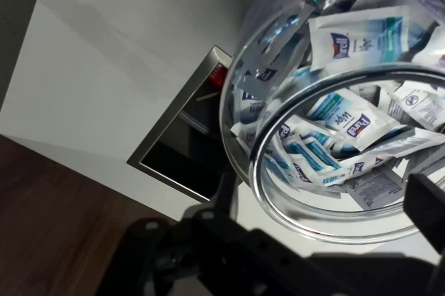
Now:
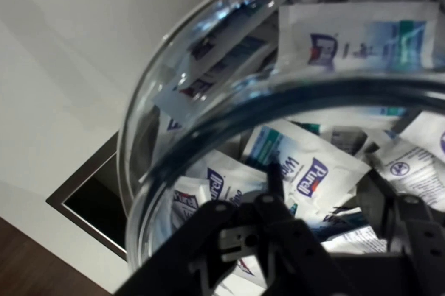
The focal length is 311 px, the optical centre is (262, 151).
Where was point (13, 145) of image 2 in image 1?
[95, 123]
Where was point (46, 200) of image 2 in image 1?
[127, 161]
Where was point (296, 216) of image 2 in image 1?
[334, 144]
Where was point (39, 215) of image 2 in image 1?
[122, 173]
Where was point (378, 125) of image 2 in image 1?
[386, 82]
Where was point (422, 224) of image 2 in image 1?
on the gripper
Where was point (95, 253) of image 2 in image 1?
[170, 197]
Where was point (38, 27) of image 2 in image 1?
[100, 26]
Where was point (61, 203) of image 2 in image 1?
[139, 162]
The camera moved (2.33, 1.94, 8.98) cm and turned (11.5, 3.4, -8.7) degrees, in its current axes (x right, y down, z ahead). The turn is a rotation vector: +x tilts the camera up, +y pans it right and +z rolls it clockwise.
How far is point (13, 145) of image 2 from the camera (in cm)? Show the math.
Match in image 1: (95, 123)
Lens distortion: small
With the camera's turn undone = (95, 123) rotated by (-11.5, -3.4, 8.7) degrees = (73, 158)
Parallax in x = 73 − 13 = 60 px
Pixels from centre = 73 − 262 = -189 px
Depth = (focal length × move right − pixels from centre × move ahead) ÷ parallax = (311 × 2.33 − (-189) × 8.98) ÷ 60 = (724.63 − (-1697.22)) ÷ 60 = 2421.85 ÷ 60 = 40.4 cm
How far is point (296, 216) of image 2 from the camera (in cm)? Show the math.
Match in image 1: (334, 144)
Lens distortion: small
With the camera's turn undone = (334, 144) rotated by (-11.5, -3.4, 8.7) degrees = (311, 216)
Parallax in x = 311 − 296 = 15 px
Pixels from centre = 311 − 262 = 49 px
Depth = (focal length × move right − pixels from centre × move ahead) ÷ parallax = (311 × 2.33 − 49 × 8.98) ÷ 15 = (724.63 − 440.02) ÷ 15 = 284.61 ÷ 15 = 19.0 cm
